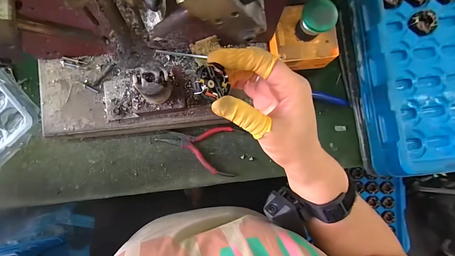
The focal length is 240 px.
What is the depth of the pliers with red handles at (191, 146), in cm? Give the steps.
Edges: (165, 130), (234, 129)
Physical size ~ 10.0 cm
Size in the image = sqrt((234 - 165)**2 + (130 - 129)**2) = 69 px
Distance = focal length * physical size / size in the image = 240 * 10.0 / 69 = 34.8 cm
